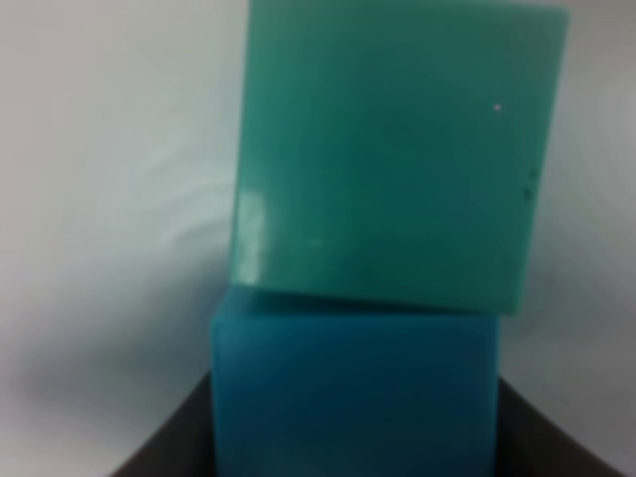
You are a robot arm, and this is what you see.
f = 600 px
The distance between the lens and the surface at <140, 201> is 11.9 centimetres.
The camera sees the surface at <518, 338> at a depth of 12.2 centimetres.
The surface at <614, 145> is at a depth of 11.4 centimetres.
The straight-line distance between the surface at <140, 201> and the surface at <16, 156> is 2.5 centimetres.
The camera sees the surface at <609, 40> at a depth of 11.1 centimetres.
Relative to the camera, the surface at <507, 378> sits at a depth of 12.3 centimetres.
